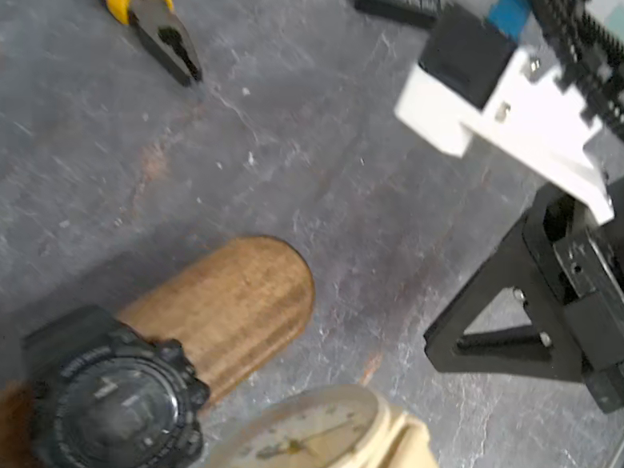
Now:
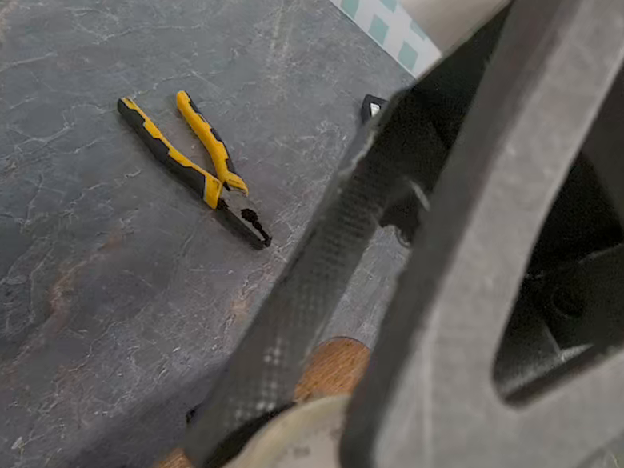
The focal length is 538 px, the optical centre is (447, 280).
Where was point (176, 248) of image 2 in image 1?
[69, 80]
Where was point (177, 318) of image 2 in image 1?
[67, 181]
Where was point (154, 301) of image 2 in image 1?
[35, 156]
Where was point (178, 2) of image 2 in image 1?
out of view
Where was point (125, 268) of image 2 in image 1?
out of view
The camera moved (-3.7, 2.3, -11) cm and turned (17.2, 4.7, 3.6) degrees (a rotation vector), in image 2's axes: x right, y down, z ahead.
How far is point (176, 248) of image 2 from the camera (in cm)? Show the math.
Same point in image 1: (69, 80)
Lens distortion: small, but non-square pixels can throw off triangulation
Depth ≈ 41.8 cm
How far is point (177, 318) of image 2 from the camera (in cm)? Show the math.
Same point in image 1: (67, 181)
Lens distortion: small, but non-square pixels can throw off triangulation
Depth ≈ 38.4 cm
